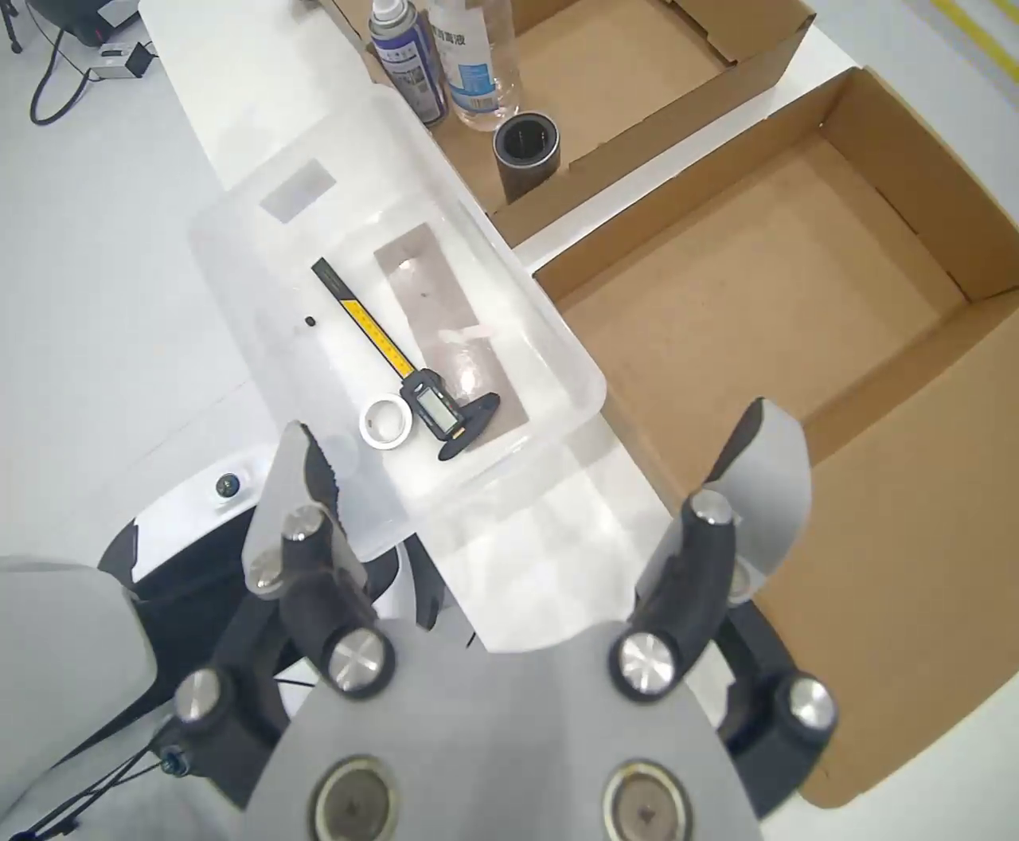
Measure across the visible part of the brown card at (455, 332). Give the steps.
Actual size: about 6.0 cm
Opposite edges: (421, 352), (479, 320)
Size in the image = sqrt((479 - 421)^2 + (352 - 320)^2) = 66 px
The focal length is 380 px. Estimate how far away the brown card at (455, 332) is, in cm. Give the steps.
Distance from the camera = focal length * actual size / size in the image = 380 * 6.0 / 66 = 34.5 cm
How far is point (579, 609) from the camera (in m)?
0.304
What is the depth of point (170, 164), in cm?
135.6
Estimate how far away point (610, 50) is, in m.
0.357
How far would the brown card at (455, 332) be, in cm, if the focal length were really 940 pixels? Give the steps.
Distance from the camera = focal length * actual size / size in the image = 940 * 6.0 / 66 = 85.5 cm
